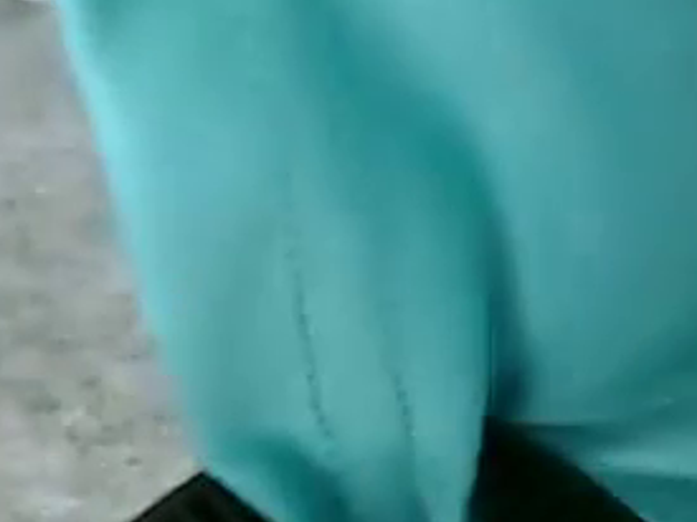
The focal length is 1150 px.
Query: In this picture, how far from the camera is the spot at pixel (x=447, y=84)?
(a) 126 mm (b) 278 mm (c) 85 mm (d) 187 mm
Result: (c) 85 mm
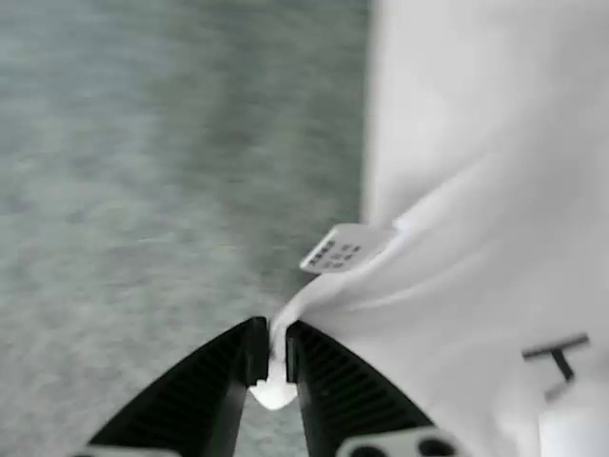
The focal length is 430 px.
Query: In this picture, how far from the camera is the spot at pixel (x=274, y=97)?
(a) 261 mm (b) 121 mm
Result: (b) 121 mm
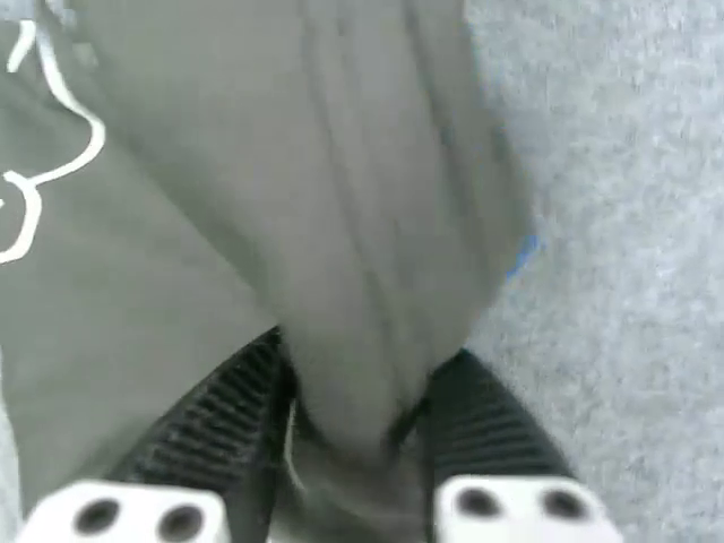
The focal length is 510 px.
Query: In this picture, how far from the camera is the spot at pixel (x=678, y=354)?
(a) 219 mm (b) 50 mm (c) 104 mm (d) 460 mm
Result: (a) 219 mm
